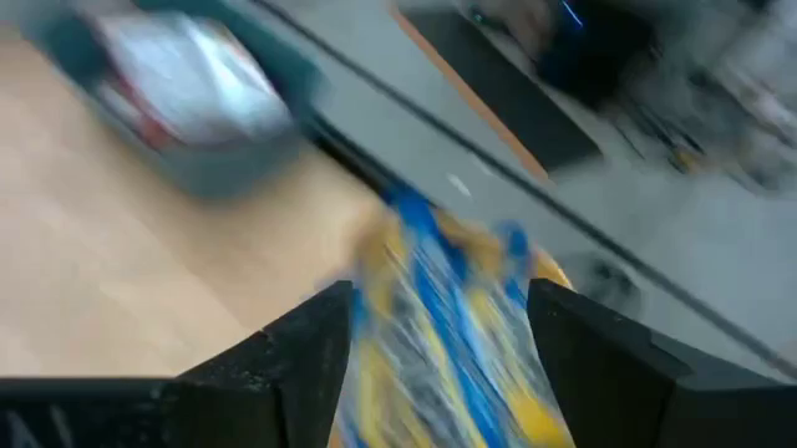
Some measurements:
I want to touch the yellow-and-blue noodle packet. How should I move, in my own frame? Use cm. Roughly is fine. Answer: right by 1 centimeter, down by 10 centimeters, forward by 8 centimeters
